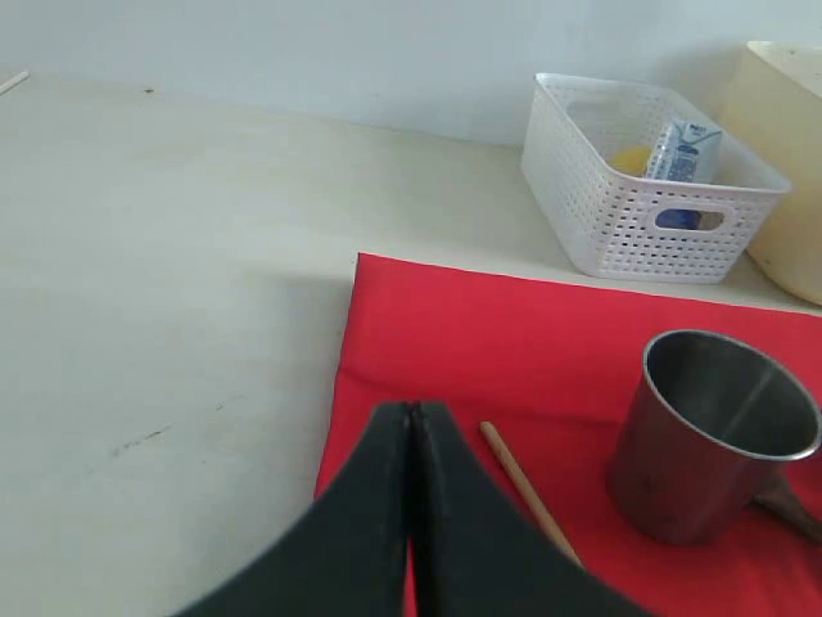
How far do I need to slide sideways to line up with the cup in centimetres?

Best guess: 15.4 centimetres right.

How much distance separates the camera from the white basket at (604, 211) in centimetres?

45.6 centimetres, roughly.

vertical distance from gripper axis to the chopstick at (501, 450) (end-effector frame) in centimetres?

Go 12.6 centimetres down.

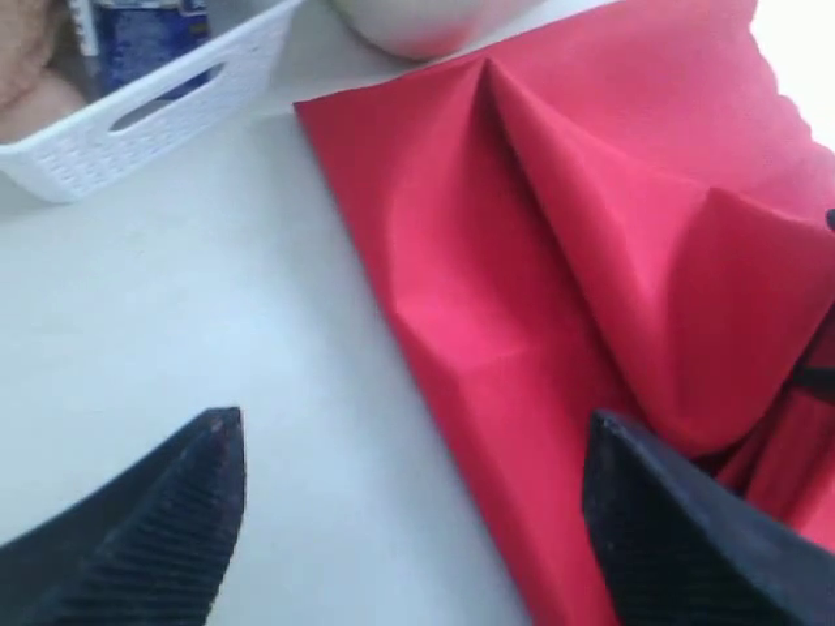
How far do I need to slide sideways to line up with the red cloth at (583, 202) in centimetres?

Best guess: 8.4 centimetres right.

How much distance separates the camera from the white basket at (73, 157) in centimetres?

24.5 centimetres, roughly.

vertical distance from gripper axis to the white basket (end-effector frame) in centimetres?

Go 3.1 centimetres up.

